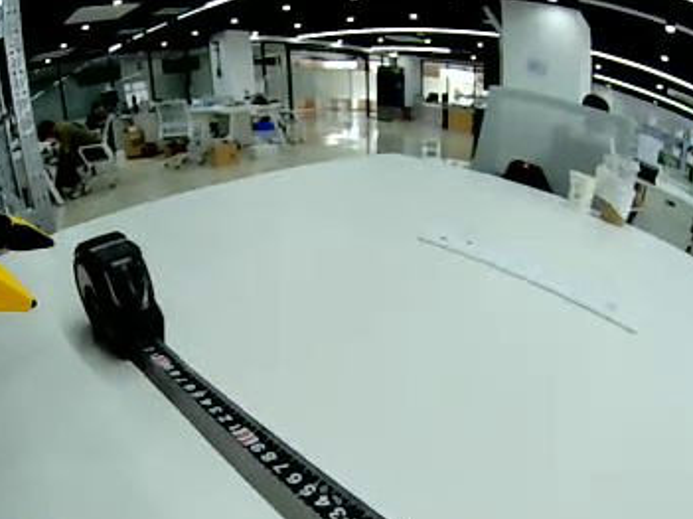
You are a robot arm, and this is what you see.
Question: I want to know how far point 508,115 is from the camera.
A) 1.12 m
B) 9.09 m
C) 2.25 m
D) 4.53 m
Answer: A

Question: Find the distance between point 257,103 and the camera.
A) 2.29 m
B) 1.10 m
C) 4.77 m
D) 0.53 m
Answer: C

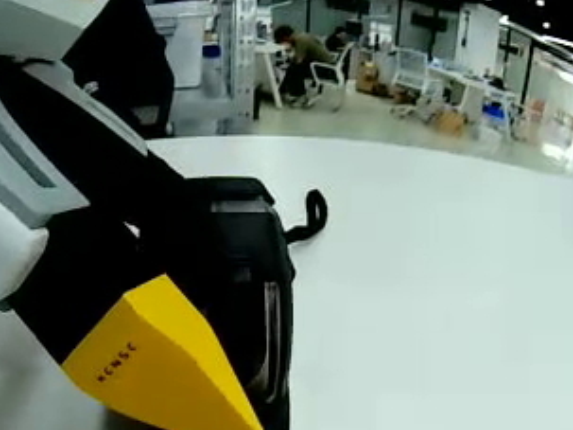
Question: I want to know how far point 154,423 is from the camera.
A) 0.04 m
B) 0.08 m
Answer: B

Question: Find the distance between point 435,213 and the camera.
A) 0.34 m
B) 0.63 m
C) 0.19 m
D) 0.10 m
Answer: A

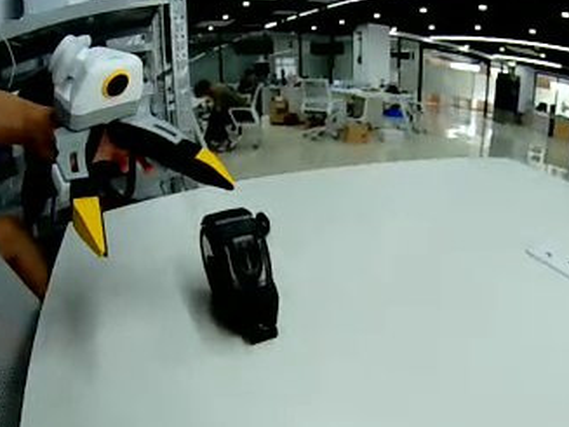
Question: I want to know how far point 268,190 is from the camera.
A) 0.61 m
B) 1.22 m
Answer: A

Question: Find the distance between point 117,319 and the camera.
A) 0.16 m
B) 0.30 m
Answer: B

